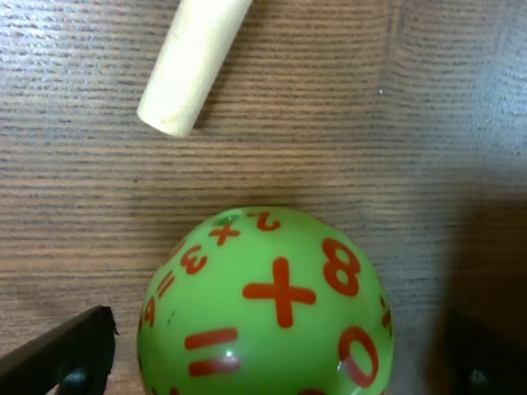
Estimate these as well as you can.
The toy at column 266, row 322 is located 28 millimetres from the end effector's fingertips.
